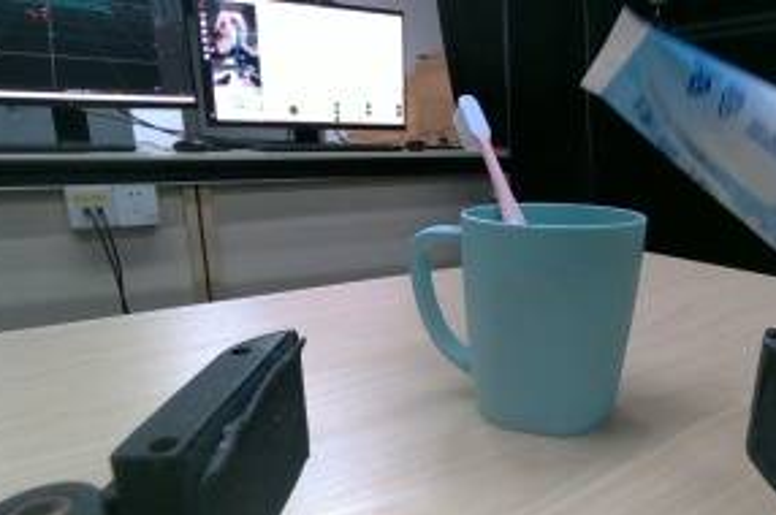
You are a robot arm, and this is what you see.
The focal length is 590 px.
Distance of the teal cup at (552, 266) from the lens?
Approximately 24.7 cm

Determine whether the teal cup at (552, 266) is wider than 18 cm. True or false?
False

